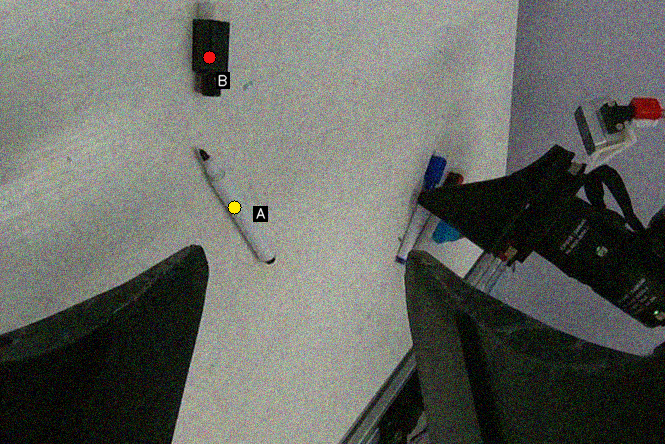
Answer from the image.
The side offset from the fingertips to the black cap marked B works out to 44mm to the left.
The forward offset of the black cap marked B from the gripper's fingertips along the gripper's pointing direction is 102mm.
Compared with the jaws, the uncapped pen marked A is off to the left.
